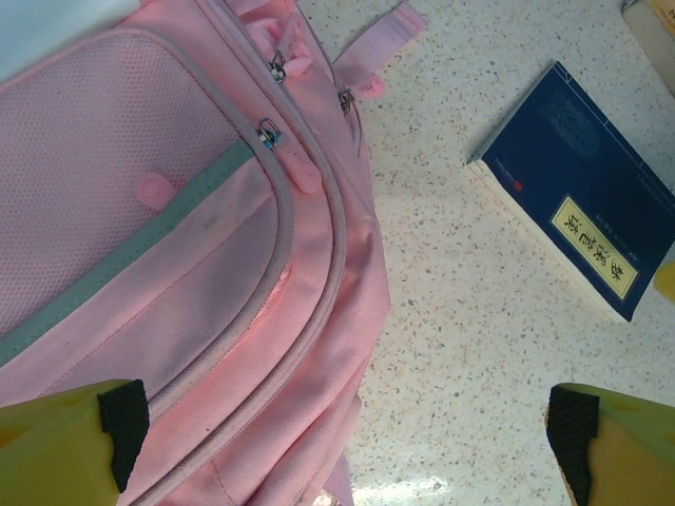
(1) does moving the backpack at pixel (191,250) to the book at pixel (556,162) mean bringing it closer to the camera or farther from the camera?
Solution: farther
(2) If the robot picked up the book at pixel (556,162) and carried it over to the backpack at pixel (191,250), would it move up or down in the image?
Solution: down
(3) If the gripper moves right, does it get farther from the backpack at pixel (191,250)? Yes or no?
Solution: yes
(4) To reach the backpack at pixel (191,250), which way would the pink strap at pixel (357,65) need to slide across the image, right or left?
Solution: left
